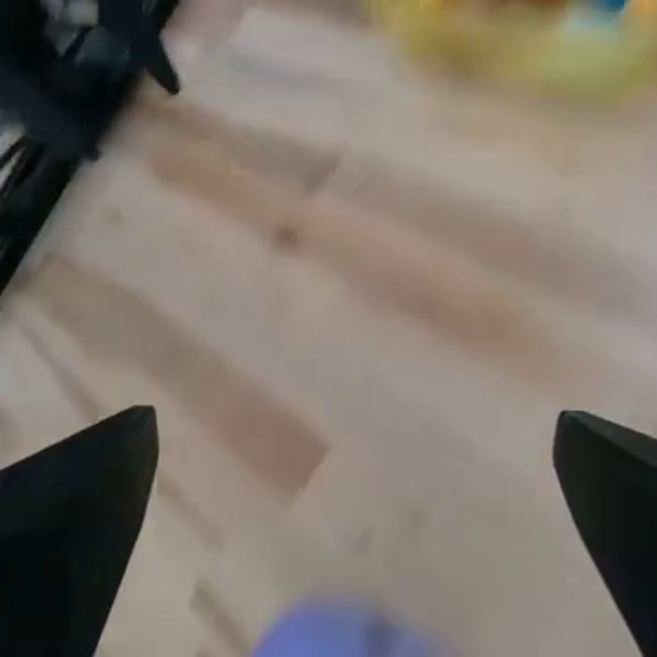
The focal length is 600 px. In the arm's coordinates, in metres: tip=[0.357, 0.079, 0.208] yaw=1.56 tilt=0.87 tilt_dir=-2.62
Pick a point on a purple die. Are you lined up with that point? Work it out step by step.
Purple die: pixel (340, 628)
Spot straight below the gripper: (562, 508)
Error right in the image: about -0.121 m
Error up in the image: about -0.058 m
Image right, in the arm's axes = (cos(yaw), sin(yaw)) = (cos(1.56), sin(1.56)) = (0.011, 1.000)
Image up, in the arm's axes = (-sin(yaw), cos(yaw)) = (-1.000, 0.011)
Move = error right * image right + error up * image up = -0.121 * (0.011, 1.000) + (-0.058) * (-1.000, 0.011) = (0.057, -0.122) m
New position = tip + move = (0.357, 0.079) + (0.057, -0.122) = (0.414, -0.043) m
Distance to move = sqrt(0.057^2 + (-0.122)^2) = 0.135 m
Lined up (within 0.02 m)? 0.135 >= 0.02, so no
